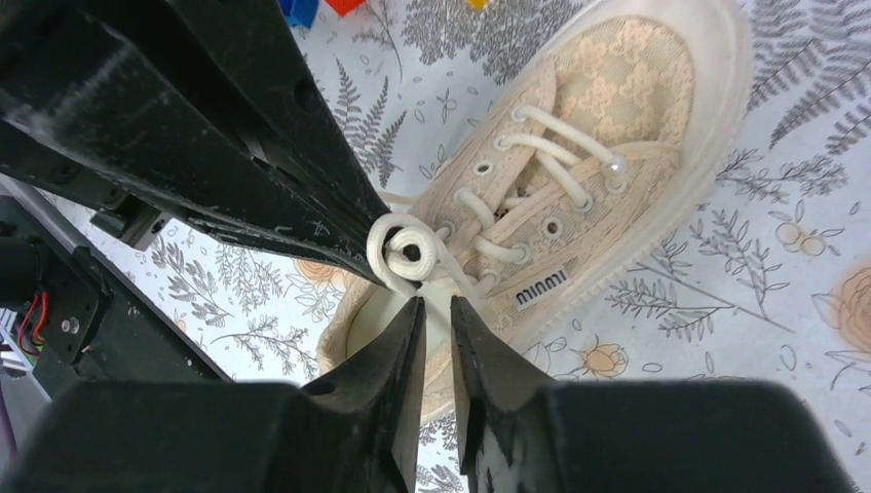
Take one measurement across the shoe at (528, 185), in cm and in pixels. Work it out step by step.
Real size ~ 9.3 cm
Edges: (473, 133), (620, 274)
Size in the image = sqrt((620 - 473)**2 + (274 - 133)**2) = 204 px
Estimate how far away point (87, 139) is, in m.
0.076
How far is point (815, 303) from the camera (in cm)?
19.1
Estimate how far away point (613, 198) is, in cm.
17.8
